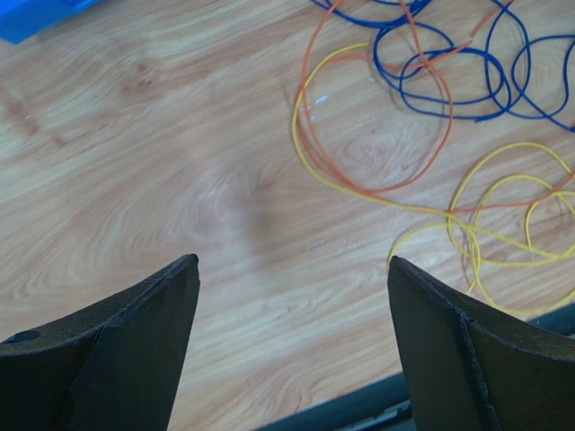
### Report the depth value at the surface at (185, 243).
Looks like 28 cm.

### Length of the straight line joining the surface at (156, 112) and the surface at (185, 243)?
The distance is about 9 cm.

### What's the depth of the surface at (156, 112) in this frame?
It's roughly 27 cm from the lens.

